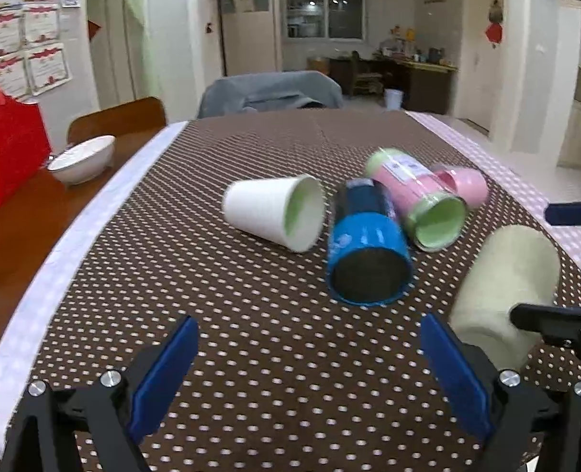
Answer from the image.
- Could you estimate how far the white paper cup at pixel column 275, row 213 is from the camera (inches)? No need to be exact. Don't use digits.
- ten inches
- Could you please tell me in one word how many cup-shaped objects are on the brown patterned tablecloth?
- Five
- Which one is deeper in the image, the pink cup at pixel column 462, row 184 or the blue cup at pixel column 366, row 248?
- the pink cup
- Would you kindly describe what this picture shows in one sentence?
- Colourful cups sit on a table with a brown patterned tablecloth in a room, with dark gripper fingers with blue pads visible at the bottom of the view.
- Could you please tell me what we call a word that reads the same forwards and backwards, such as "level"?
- It's called a palindrome.
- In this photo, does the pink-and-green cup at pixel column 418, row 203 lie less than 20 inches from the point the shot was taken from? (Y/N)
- Y
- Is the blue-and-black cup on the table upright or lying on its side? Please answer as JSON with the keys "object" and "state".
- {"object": "blue-and-black cup", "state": "lying on its side"}
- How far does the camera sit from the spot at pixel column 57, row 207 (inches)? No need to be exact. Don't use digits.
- sixteen inches
